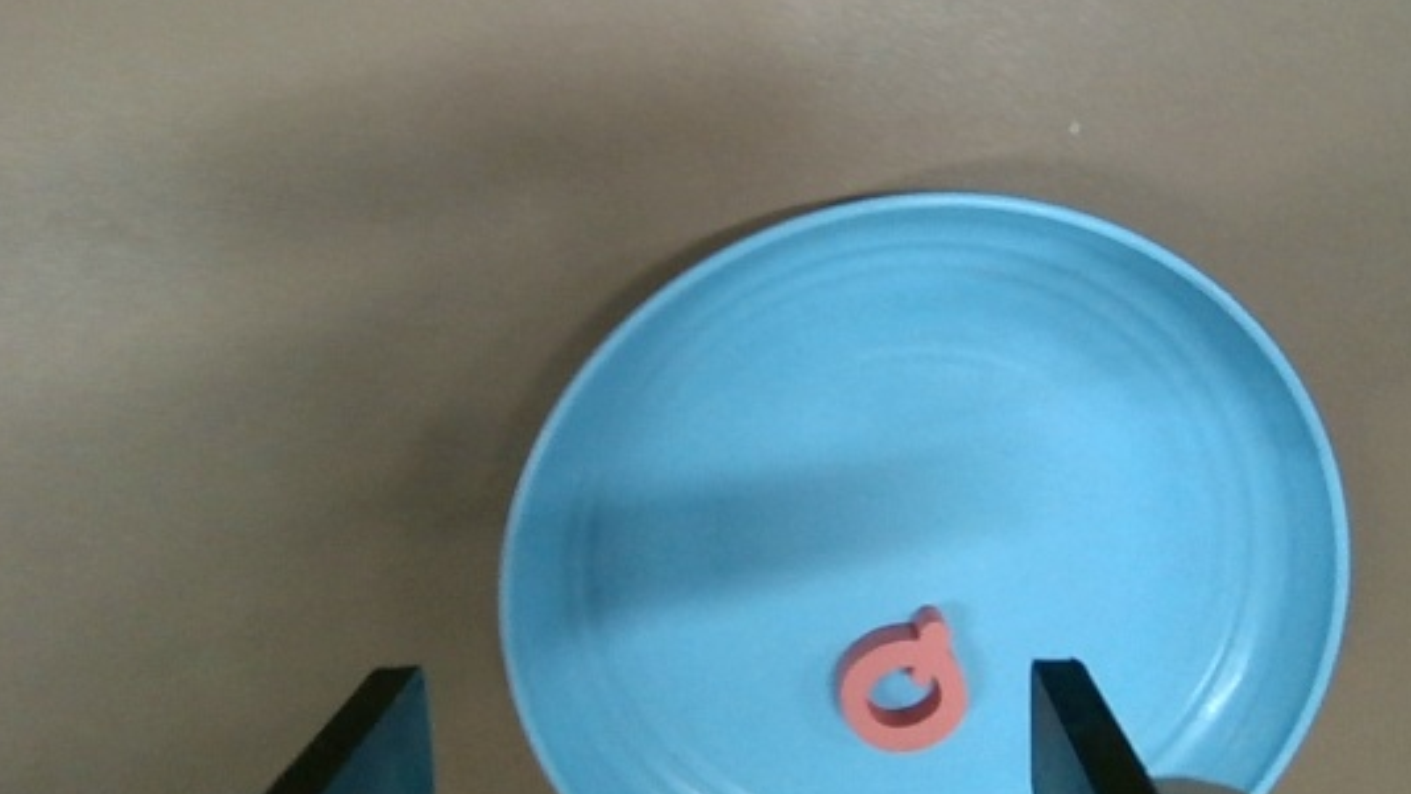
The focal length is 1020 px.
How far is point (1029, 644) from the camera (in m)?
0.259
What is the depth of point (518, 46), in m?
0.227
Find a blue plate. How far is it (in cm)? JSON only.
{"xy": [1006, 381], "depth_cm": 24.3}
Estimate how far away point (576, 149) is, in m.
0.233
